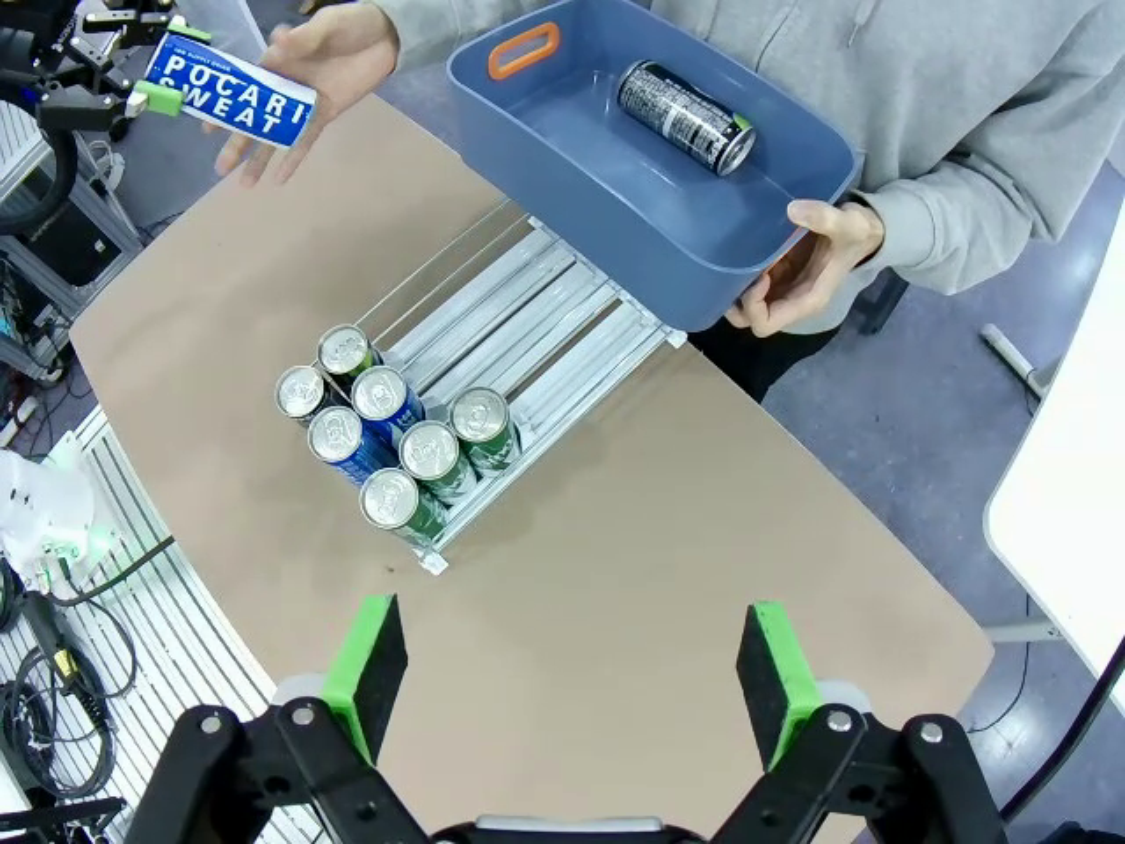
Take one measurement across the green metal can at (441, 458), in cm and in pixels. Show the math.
True size ≈ 4.6 cm
Edges: (420, 480), (458, 442)
Size in the image = √((458 - 420)² + (480 - 442)²) = 54 px
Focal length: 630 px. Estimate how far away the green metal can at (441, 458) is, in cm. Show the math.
Depth = focal length × true size / size in the image = 630 × 4.6 / 54 = 53.7 cm
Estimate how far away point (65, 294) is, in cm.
146.9
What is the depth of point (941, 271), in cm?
45.5
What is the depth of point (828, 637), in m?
0.605
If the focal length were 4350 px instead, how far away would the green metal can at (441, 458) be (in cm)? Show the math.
Depth = focal length × true size / size in the image = 4350 × 4.6 / 54 = 370.6 cm
